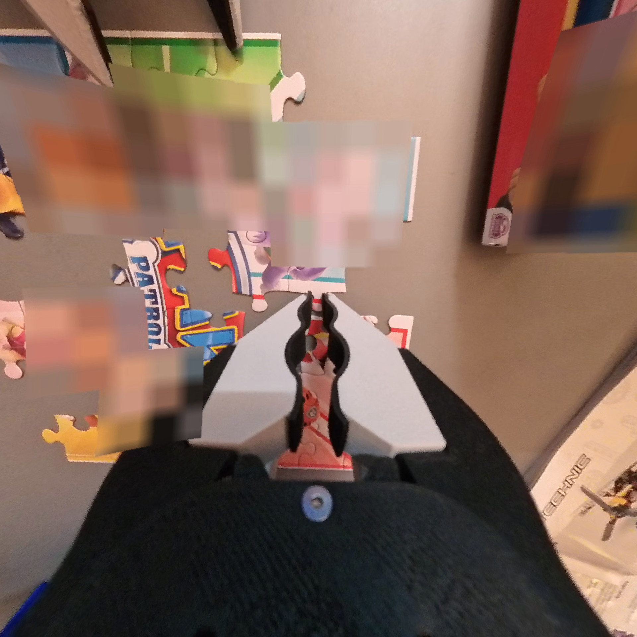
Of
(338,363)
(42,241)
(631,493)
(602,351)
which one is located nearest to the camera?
(338,363)

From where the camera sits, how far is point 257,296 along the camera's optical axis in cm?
15.6

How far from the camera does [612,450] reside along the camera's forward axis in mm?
181

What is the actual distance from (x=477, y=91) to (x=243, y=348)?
0.158 metres

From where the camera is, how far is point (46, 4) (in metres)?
0.078

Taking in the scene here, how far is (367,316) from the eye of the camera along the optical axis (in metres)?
0.160

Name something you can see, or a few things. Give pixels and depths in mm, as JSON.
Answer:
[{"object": "white box", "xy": [586, 500], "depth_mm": 190}]

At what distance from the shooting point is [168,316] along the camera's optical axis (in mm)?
159

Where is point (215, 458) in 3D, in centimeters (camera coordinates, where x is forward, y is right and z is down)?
(6.1, -2.3, 3.2)

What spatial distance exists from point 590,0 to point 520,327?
0.136 m

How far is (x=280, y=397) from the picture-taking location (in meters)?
0.075

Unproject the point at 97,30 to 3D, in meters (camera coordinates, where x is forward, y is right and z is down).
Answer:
(0.090, -0.074, -0.097)

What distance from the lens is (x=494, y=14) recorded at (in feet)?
0.383

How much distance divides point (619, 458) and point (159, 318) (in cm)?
31.6

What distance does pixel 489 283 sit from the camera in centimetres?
15.4

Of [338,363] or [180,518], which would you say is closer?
[180,518]

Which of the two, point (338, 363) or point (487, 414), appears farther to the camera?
point (487, 414)

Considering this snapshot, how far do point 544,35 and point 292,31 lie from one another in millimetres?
99
